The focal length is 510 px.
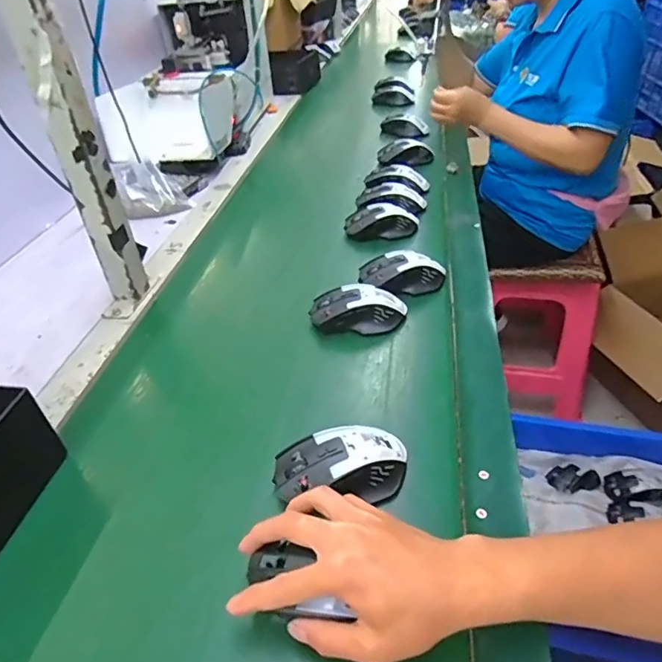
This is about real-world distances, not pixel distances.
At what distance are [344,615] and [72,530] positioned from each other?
1.016 feet

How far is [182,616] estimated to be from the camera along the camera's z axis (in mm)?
516

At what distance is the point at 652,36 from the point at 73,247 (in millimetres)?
2311

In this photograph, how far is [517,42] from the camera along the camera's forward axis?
106.0cm

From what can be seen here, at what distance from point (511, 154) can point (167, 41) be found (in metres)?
0.847

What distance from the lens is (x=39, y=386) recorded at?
0.589m

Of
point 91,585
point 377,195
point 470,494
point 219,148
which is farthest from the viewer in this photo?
point 219,148

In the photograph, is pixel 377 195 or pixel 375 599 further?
pixel 377 195

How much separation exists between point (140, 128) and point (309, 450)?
37.01 inches

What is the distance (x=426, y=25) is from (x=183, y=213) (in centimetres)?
70.0

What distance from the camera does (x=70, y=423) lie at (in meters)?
0.537

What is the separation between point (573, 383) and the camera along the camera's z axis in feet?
4.326

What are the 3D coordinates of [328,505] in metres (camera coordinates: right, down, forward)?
(-0.002, 0.126, 0.369)

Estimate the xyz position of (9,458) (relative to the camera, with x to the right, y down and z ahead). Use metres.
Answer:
(-0.277, 0.110, 0.437)

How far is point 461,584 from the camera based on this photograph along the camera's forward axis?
31.5 cm

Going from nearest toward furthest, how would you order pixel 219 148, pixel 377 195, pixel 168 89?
pixel 377 195 → pixel 219 148 → pixel 168 89

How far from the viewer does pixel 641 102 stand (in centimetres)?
203.0

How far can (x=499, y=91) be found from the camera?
1.145 metres

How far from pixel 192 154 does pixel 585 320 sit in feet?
3.245

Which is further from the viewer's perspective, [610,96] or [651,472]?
[651,472]

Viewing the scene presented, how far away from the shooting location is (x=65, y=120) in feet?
1.771

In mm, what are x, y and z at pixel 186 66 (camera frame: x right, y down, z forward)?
(-324, -593, 1123)

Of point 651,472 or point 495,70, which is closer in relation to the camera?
point 651,472
